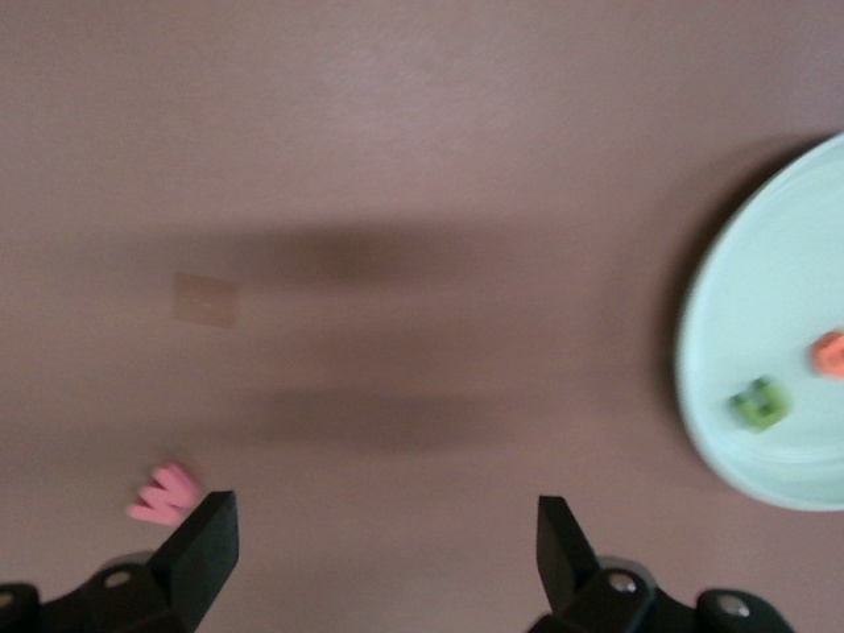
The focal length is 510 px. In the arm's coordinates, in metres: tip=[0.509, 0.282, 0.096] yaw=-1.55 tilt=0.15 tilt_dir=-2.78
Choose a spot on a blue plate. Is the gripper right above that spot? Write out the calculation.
Blue plate: at (766, 296)
Where the gripper would land: (391, 384)
Error right in the image ≈ 0.191 m
Error up in the image ≈ 0.042 m
Image right, in the arm's axes = (cos(yaw), sin(yaw)) = (cos(-1.55), sin(-1.55)) = (0.021, -1.000)
Image up, in the arm's axes = (-sin(yaw), cos(yaw)) = (1.000, 0.021)
Move = error right × image right + error up × image up = 0.191 × (0.021, -1.000) + 0.042 × (1.000, 0.021) = (0.046, -0.190) m
Target = tip + move = (0.509, 0.282) + (0.046, -0.190) = (0.555, 0.092) m
Length of the move = √(0.046² + (-0.190)²) = 0.195 m
Lined up (within 0.02 m)? 0.195 ≥ 0.02, so no
